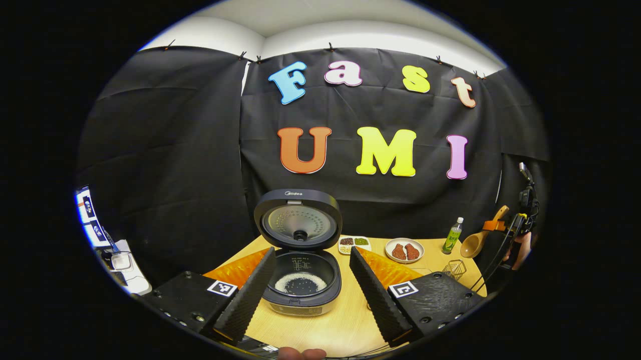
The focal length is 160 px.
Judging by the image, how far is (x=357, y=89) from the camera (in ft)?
2.455

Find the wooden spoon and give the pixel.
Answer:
(473, 245)

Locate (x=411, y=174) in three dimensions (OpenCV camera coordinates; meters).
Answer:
(0.500, -0.049, 0.759)

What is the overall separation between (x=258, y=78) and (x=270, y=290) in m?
1.263

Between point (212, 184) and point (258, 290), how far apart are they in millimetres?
882

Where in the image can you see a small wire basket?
(454,268)

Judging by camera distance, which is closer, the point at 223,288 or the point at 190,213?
the point at 223,288

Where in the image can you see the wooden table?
[345,324]

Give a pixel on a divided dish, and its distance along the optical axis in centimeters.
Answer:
(352,241), 69.8 centimeters

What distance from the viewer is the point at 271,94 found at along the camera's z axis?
839 millimetres

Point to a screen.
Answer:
(87,220)

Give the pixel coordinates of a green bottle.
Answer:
[451, 235]

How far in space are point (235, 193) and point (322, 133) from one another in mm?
674

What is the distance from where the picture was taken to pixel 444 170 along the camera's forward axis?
691mm

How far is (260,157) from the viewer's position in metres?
0.917

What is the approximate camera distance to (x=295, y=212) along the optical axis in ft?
1.226

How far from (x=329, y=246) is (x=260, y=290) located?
37.9 cm

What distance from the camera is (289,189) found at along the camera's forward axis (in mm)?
331

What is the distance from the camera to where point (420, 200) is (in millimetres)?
753

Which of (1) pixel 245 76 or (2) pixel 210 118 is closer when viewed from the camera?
(2) pixel 210 118

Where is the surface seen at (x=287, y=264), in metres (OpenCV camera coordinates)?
(-0.099, 0.297, 0.437)

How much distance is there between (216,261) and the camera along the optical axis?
2.467ft

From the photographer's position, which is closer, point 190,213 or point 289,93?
point 190,213
